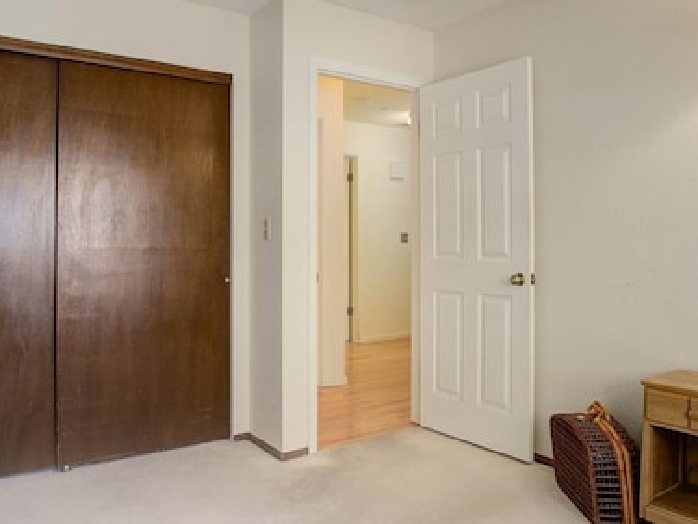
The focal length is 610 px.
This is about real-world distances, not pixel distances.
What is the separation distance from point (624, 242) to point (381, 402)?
211 centimetres

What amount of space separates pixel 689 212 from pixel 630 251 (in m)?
0.31

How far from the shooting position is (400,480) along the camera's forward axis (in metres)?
2.88

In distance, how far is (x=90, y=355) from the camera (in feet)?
9.85

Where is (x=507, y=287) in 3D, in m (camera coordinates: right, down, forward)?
(0.82, 0.13, 3.19)

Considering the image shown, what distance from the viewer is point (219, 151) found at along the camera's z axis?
11.0 feet

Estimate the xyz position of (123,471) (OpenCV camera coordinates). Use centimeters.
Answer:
(-109, 100, 295)

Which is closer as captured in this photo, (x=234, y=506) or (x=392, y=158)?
(x=234, y=506)

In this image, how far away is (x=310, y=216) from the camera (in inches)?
128

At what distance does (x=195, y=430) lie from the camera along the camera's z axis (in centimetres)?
333

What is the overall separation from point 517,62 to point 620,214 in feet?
3.07

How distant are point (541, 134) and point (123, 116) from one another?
2149mm

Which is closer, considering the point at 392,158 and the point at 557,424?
the point at 557,424

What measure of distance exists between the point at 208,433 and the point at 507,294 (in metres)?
1.78

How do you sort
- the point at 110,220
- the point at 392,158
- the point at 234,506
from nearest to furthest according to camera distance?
the point at 234,506 < the point at 110,220 < the point at 392,158

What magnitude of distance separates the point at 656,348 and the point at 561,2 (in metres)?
1.71

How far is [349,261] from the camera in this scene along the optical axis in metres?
6.77

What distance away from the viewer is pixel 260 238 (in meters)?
3.37

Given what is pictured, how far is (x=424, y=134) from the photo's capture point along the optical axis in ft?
11.8

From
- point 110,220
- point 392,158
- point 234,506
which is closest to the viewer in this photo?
point 234,506

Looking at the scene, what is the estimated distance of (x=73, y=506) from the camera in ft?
8.37

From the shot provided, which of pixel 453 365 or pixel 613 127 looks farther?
pixel 453 365

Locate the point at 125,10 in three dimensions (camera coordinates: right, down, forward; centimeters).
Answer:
(-115, -130, 304)
